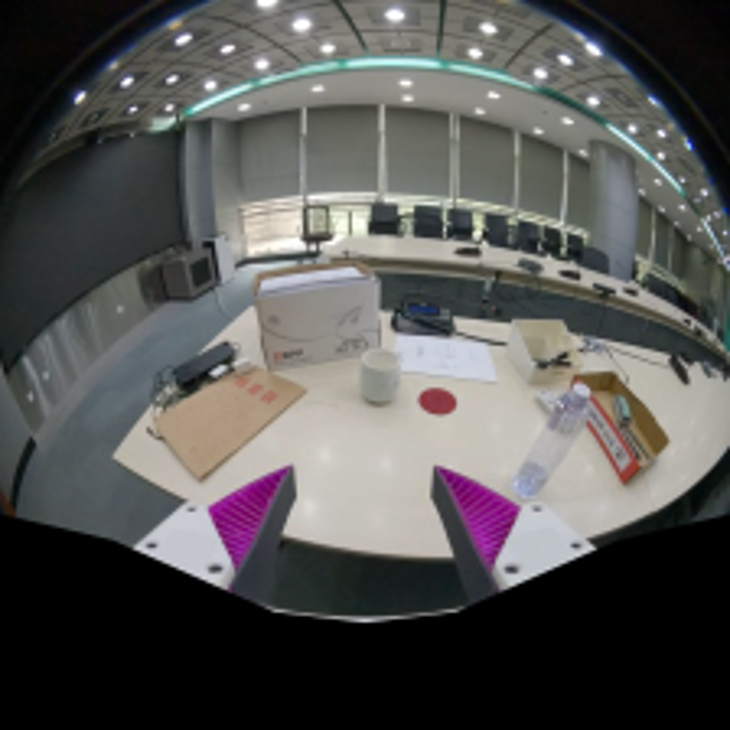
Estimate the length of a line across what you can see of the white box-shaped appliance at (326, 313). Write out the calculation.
Physical size ≈ 29.9 cm
Edge pixels: (259, 322), (375, 307)
Size in the image = sqrt((375 - 259)^2 + (322 - 307)^2) = 117 px
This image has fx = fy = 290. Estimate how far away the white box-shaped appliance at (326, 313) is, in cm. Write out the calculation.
Depth = focal length * physical size / size in the image = 290 * 29.9 / 117 = 74.1 cm
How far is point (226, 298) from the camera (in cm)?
362.6
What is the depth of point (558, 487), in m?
0.427
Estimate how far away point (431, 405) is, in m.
0.641
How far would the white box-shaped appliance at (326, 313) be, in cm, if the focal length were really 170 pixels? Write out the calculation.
Depth = focal length * physical size / size in the image = 170 * 29.9 / 117 = 43.4 cm
